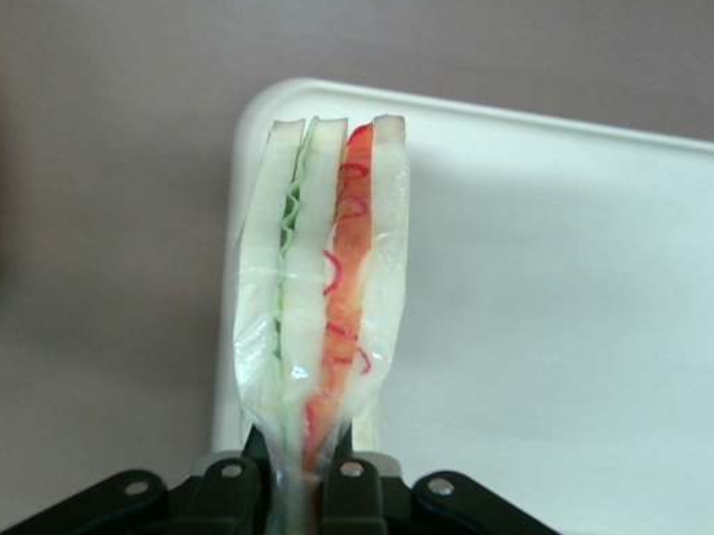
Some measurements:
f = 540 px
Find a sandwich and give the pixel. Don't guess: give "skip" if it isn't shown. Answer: (323, 279)
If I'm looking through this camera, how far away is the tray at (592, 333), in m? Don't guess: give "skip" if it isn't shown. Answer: 0.30 m.
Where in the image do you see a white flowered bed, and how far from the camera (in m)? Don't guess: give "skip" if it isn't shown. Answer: skip
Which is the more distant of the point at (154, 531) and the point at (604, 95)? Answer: The point at (604, 95).
